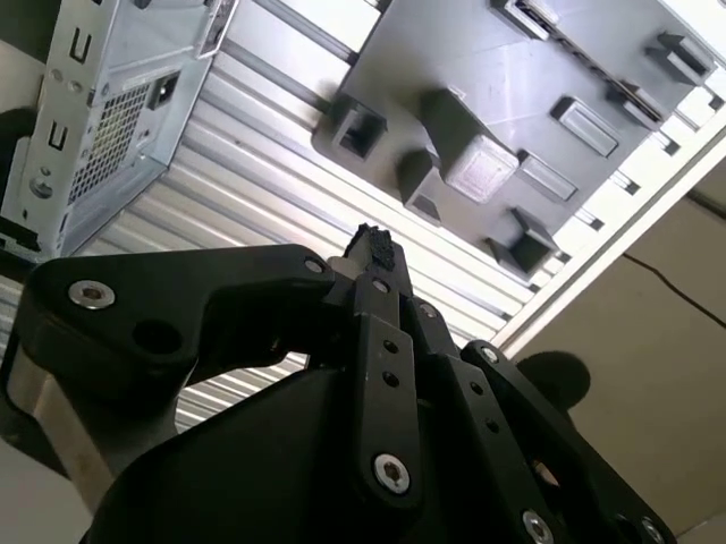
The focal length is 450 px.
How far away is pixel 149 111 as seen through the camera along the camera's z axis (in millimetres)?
287

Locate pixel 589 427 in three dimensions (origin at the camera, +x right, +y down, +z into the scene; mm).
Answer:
(914, 631, 1788)

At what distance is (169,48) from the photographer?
220 mm

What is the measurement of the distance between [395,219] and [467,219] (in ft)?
0.200

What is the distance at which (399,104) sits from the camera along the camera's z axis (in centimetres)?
32.8

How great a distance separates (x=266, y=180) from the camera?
36.5cm

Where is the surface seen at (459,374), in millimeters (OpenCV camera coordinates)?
(20, 22, 93)

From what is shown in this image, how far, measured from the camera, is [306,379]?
0.082 metres

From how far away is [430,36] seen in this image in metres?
0.304

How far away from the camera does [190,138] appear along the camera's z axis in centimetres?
34.5

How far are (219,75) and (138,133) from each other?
74 millimetres

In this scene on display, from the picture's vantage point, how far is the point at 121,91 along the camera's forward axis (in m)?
0.189

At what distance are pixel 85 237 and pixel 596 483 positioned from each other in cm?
26.2

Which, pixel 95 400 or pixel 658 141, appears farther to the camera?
pixel 658 141

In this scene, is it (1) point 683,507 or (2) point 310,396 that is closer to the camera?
(2) point 310,396

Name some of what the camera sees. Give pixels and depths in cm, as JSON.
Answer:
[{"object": "gray holder plate", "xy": [499, 79], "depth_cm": 31.8}]

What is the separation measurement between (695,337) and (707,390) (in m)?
0.313
